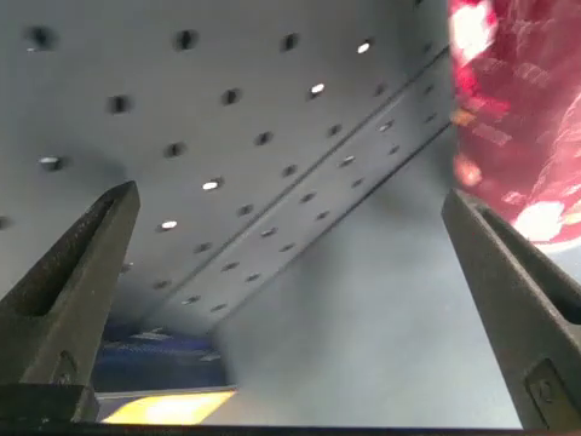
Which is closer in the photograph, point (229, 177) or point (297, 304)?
point (229, 177)

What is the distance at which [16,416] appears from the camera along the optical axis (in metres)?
0.057

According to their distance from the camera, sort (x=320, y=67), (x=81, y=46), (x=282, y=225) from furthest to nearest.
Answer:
1. (x=282, y=225)
2. (x=320, y=67)
3. (x=81, y=46)

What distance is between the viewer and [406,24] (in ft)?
0.526

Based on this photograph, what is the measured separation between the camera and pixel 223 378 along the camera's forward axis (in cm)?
21.5

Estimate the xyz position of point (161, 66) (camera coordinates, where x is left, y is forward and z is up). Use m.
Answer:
(0.038, 0.116, 0.044)

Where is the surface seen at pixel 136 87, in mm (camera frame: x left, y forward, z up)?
(45, 116, 38)

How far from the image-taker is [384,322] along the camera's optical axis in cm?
20.7

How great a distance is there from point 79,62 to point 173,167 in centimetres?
4.9

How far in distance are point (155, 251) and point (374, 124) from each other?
0.376ft

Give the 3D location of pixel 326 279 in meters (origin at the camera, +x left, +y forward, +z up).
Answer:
(-0.020, 0.227, -0.034)

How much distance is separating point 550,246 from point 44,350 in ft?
0.686

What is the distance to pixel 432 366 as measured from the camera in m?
0.192

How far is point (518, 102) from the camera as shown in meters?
0.138

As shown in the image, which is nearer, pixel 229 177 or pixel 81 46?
pixel 81 46

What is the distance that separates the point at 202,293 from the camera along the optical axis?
0.682 feet

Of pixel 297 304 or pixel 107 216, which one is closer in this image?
pixel 107 216

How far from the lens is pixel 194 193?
0.158 meters

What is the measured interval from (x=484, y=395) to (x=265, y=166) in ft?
0.450

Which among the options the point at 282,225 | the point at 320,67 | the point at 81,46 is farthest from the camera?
the point at 282,225

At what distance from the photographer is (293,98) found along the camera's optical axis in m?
0.154

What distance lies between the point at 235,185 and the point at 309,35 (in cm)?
6.4
